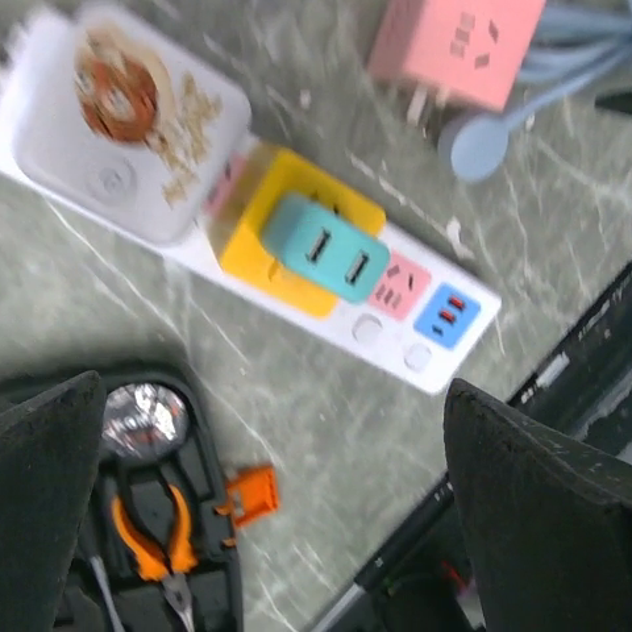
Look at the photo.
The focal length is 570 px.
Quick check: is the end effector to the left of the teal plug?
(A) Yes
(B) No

A

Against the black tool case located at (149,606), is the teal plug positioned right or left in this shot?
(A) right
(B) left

A

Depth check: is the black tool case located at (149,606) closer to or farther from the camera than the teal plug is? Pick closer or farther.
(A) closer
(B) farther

B

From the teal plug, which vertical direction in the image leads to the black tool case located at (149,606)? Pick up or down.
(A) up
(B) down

B

